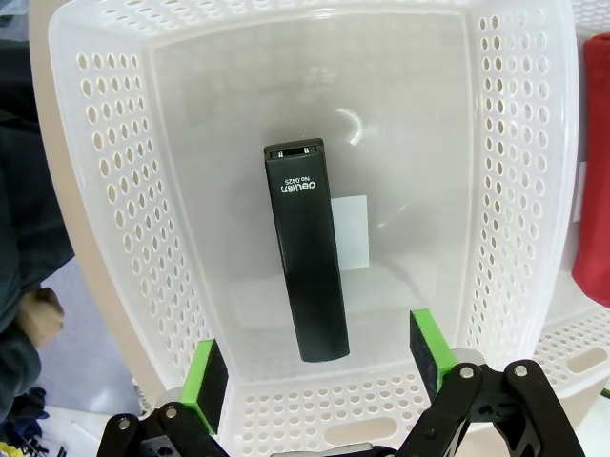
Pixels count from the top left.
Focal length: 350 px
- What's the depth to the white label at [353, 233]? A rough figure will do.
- About 21 cm.
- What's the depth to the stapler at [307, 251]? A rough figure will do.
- About 17 cm.
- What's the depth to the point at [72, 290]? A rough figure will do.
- About 123 cm.
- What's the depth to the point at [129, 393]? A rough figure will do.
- About 150 cm.
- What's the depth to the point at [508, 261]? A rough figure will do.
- About 18 cm.
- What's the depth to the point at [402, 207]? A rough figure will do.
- About 21 cm.
